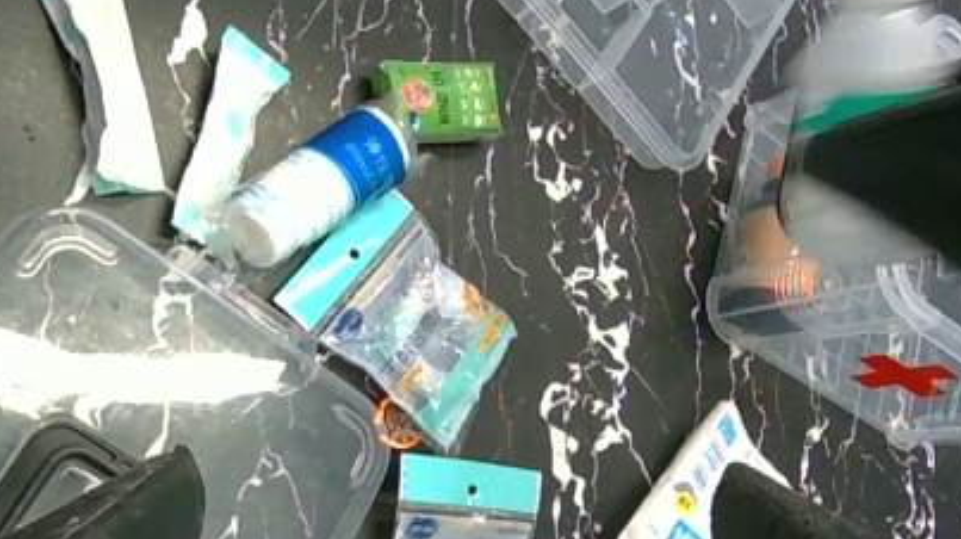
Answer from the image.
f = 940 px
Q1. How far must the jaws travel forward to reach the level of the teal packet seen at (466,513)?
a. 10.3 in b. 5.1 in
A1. b. 5.1 in

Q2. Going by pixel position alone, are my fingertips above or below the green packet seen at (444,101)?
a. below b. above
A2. a. below

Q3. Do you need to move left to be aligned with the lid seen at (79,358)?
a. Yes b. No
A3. a. Yes

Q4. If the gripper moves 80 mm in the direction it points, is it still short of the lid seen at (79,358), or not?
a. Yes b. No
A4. a. Yes

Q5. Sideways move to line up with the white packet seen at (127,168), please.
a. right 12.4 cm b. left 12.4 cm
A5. b. left 12.4 cm

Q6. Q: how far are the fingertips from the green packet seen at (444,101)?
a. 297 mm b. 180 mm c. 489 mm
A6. a. 297 mm

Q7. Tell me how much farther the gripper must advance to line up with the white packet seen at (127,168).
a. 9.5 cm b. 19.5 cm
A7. b. 19.5 cm

